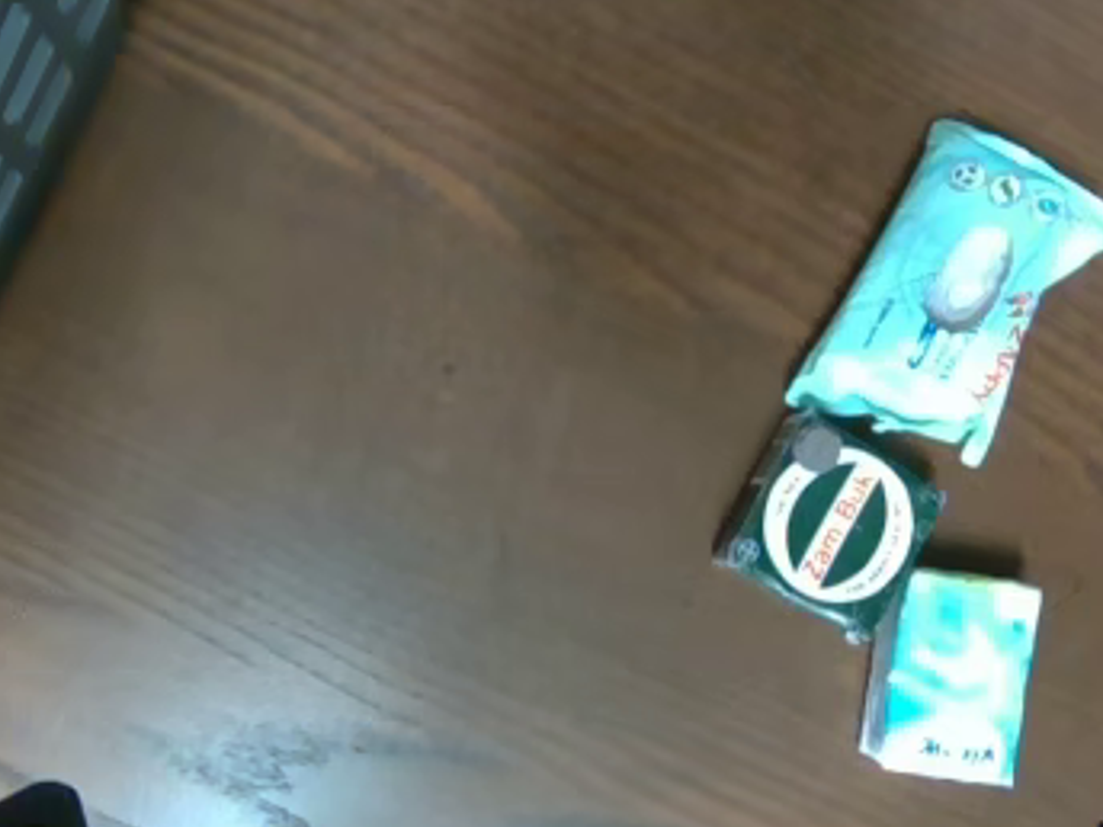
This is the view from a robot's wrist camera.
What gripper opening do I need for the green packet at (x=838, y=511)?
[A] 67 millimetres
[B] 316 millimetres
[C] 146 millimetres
[A] 67 millimetres

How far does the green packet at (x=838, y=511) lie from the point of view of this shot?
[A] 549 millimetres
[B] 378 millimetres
[B] 378 millimetres

